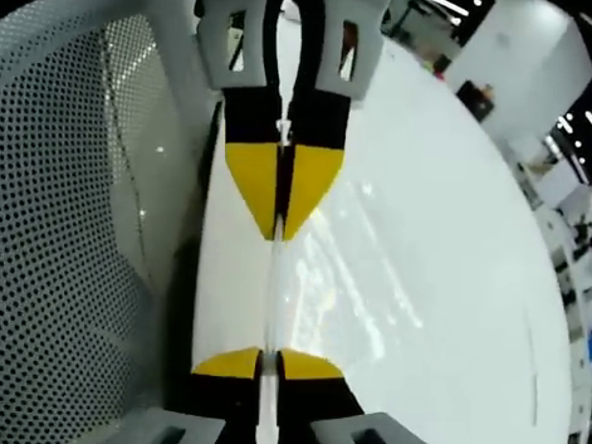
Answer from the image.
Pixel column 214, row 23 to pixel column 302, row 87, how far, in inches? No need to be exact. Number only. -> 2
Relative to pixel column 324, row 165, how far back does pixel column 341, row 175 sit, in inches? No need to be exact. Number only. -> 7
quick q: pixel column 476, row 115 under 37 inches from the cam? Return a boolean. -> False
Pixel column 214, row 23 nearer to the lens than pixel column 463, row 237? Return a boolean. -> True
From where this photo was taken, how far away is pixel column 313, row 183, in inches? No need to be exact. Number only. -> 4
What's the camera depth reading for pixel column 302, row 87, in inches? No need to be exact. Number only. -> 4
